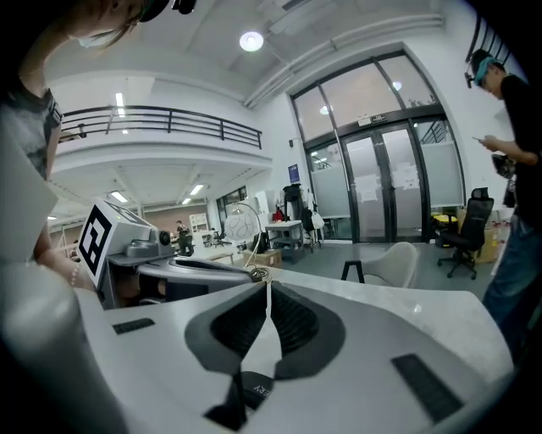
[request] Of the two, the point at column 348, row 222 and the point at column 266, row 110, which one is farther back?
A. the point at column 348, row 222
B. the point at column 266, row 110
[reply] B
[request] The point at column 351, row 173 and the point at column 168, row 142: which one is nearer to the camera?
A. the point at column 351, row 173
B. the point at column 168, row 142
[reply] B
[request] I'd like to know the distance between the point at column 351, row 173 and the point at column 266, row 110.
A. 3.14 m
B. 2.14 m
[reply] A
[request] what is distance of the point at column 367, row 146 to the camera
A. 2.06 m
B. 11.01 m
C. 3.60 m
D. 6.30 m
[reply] A
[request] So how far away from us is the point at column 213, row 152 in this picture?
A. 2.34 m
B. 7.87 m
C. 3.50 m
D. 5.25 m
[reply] A
